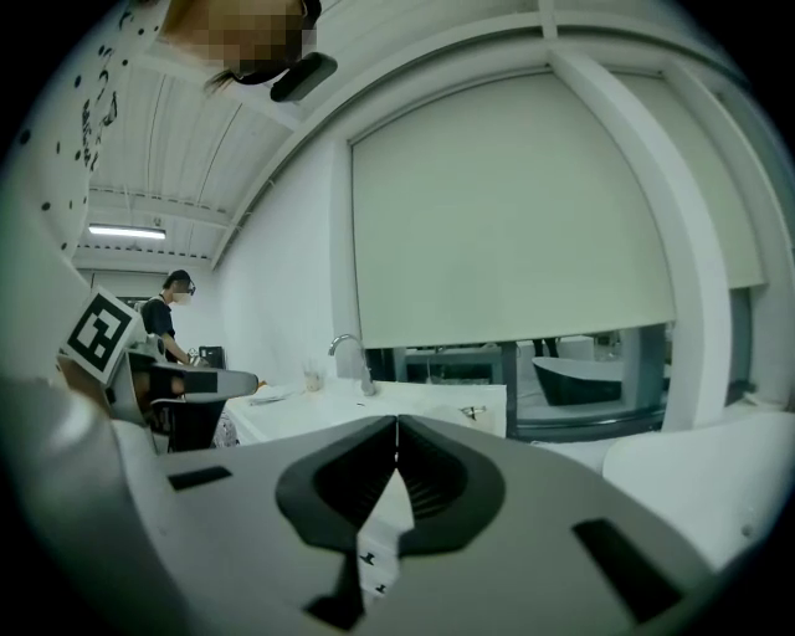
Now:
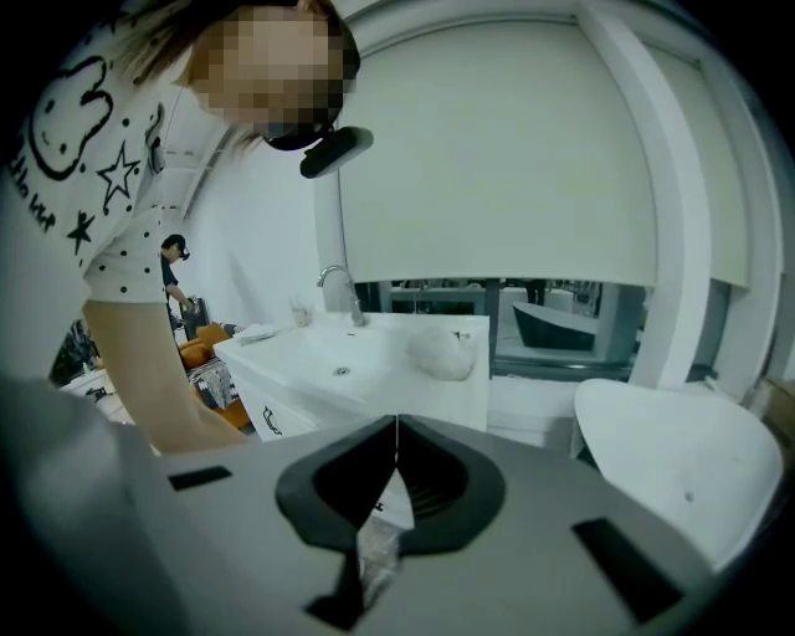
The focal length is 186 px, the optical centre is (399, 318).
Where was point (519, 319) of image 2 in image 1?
[540, 376]
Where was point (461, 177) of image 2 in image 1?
[466, 243]
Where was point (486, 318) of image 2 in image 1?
[502, 387]
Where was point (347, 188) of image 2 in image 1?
[361, 257]
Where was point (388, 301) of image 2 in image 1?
[402, 366]
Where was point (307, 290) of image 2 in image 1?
[320, 355]
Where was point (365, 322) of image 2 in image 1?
[376, 391]
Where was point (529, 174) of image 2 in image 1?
[532, 232]
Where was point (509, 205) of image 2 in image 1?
[516, 266]
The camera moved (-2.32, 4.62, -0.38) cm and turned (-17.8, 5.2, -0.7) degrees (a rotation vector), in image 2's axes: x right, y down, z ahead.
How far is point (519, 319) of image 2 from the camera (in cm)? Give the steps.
Match in image 1: (540, 376)
Lens distortion: too large to triangulate
Depth by eye ≈ 131.8 cm
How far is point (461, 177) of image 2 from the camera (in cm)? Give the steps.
Match in image 1: (466, 243)
Lens distortion: too large to triangulate
Depth by eye ≈ 66.0 cm
